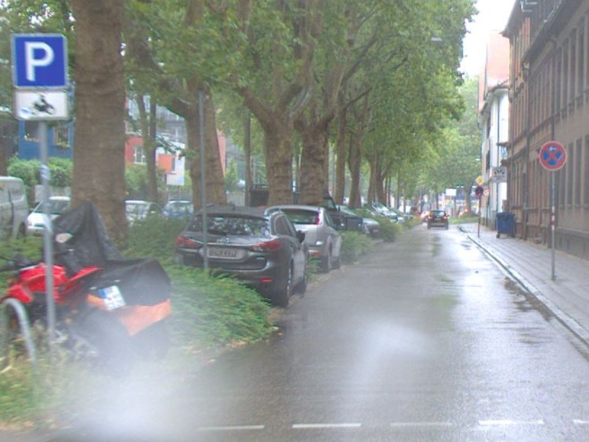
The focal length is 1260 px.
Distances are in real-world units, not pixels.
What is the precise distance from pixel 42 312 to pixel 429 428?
3.48 m

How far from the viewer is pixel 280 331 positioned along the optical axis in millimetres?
16923

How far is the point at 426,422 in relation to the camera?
9.79 metres

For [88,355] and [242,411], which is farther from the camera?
[88,355]

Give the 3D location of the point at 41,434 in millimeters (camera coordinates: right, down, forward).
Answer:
(-1854, 1510, 9711)

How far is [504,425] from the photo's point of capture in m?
9.65

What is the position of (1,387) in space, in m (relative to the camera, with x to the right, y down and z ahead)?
(-2.27, 1.24, 10.28)

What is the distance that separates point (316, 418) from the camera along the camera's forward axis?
10.0 metres

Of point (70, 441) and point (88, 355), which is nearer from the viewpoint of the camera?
point (70, 441)

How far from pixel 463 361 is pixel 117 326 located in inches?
147

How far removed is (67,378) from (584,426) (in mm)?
4211

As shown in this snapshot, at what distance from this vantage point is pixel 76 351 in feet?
38.4

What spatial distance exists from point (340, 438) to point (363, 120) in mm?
63045

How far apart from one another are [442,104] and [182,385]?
2547 inches

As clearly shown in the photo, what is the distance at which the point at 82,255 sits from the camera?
11.1 metres

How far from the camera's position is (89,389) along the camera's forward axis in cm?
1092

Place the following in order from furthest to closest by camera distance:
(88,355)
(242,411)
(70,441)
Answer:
(88,355)
(242,411)
(70,441)

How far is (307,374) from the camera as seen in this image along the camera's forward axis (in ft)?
41.9

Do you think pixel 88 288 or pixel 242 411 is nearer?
pixel 242 411

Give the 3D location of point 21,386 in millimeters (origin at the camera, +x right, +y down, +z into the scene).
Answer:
(-2143, 1254, 10419)

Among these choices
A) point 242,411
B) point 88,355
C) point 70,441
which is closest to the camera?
point 70,441

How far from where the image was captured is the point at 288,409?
10.4 metres

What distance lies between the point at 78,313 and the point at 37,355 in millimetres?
1623
